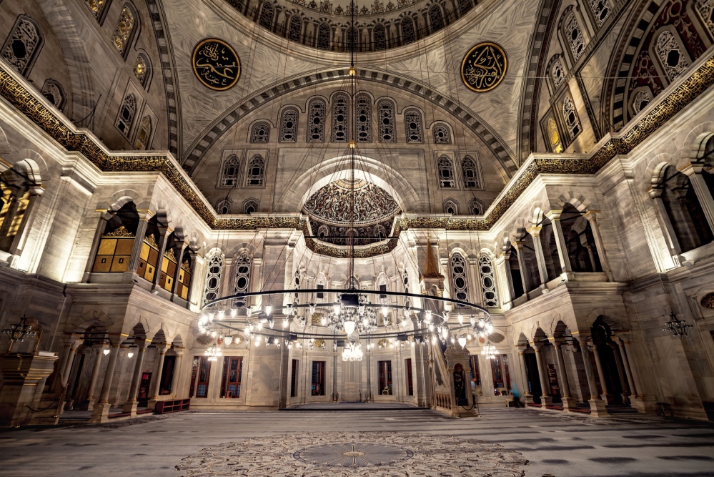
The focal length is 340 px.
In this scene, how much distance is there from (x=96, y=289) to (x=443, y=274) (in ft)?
40.1

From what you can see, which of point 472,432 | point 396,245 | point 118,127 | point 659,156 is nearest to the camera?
point 472,432

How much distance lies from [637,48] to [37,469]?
653 inches

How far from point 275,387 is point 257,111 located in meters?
13.2

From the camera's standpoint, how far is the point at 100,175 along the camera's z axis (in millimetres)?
10942

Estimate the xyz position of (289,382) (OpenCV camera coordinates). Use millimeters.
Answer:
(-2812, 6032, 14302)

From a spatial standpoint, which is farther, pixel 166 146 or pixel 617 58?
pixel 166 146

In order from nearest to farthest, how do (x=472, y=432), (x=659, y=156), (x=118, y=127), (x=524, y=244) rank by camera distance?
(x=472, y=432) → (x=659, y=156) → (x=118, y=127) → (x=524, y=244)

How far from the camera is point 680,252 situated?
9.03 meters

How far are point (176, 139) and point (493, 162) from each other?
15.2 m

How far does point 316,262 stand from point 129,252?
10.9 metres

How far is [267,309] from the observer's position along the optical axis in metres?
6.88

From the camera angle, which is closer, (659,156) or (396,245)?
(659,156)

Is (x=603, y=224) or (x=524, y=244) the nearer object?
(x=603, y=224)

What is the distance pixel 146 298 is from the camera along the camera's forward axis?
416 inches

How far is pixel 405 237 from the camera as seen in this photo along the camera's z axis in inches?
623

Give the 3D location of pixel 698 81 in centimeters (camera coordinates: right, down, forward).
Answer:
(817, -376, 820)

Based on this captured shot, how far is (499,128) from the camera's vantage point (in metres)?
16.9

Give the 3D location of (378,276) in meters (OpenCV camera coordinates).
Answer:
(1.30, 2.30, 20.78)

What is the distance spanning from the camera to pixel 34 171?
908 cm

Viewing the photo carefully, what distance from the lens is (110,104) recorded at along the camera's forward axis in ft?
38.4

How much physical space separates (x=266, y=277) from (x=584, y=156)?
41.7 ft

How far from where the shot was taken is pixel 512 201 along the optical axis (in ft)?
43.9
